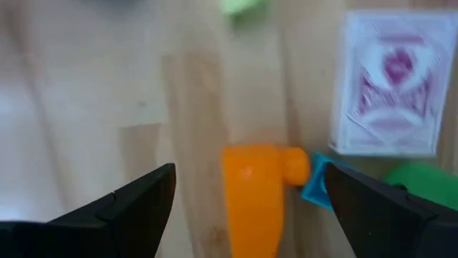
In the wrist view, the vertical jog that puts the tool tip in line with the green die at x=422, y=182 is 2.3 centimeters down.
Relative to the end effector, the card pack at x=390, y=90 falls on the right.
The orange brick at x=255, y=193 is located 4.6 centimeters from the end effector's fingertips.
To face the small blue brick at x=314, y=182 head-on, the hand should translate 4.7 centimeters to the right and 3.1 centimeters down.
